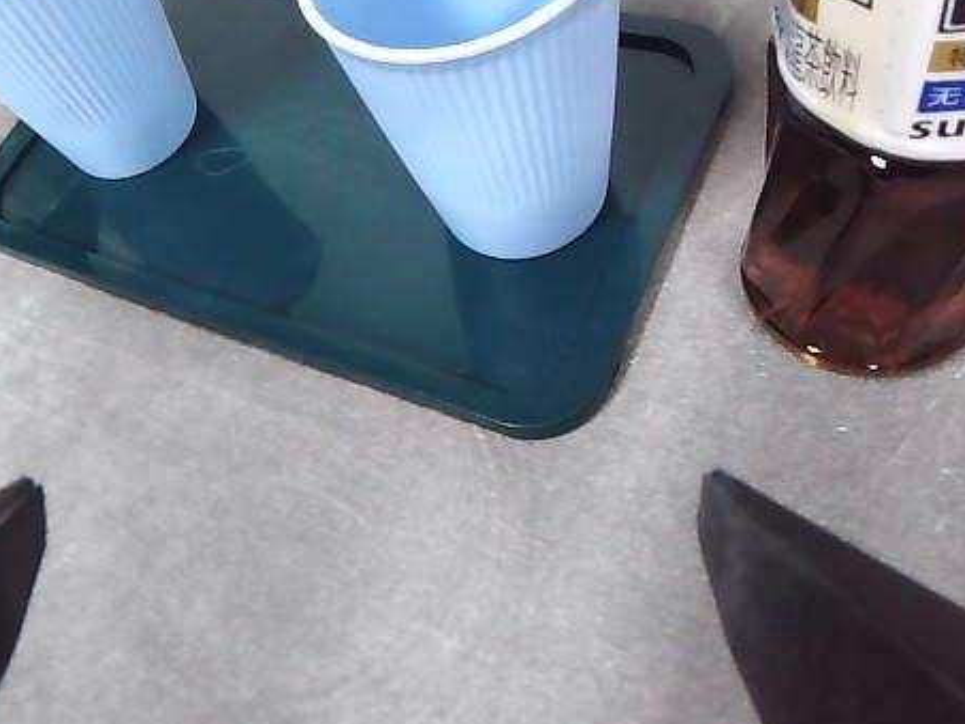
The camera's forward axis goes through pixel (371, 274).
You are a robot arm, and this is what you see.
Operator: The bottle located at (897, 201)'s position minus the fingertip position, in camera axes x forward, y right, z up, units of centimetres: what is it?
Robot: (8.0, 11.0, 4.5)
